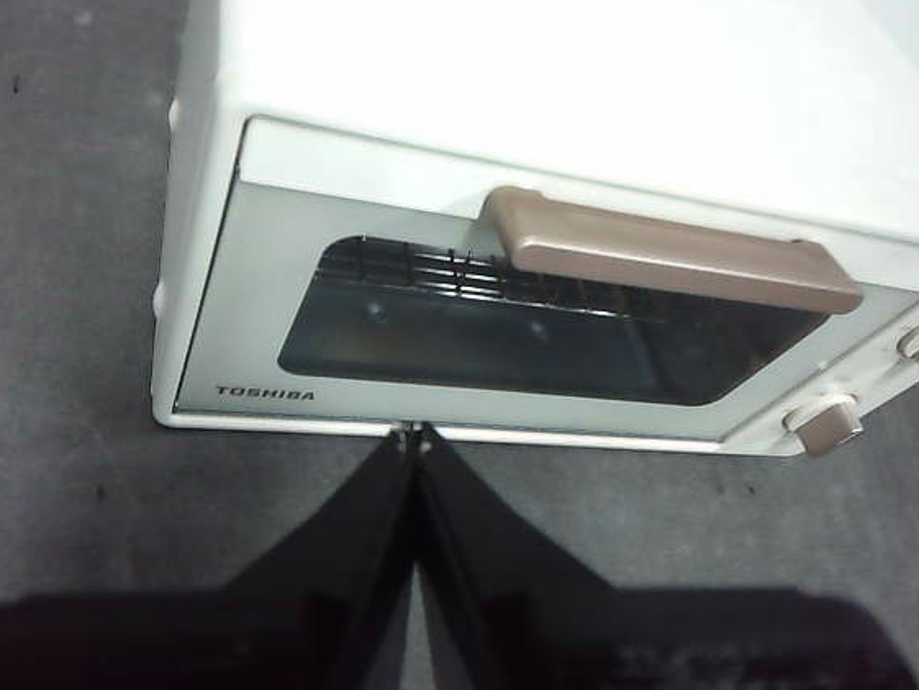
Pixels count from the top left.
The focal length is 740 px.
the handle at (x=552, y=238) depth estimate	8.4 in
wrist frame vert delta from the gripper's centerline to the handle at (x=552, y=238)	0.5 in up
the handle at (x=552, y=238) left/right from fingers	1.5 in right
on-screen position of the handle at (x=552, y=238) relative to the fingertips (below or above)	above
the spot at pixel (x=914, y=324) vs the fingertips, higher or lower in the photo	higher
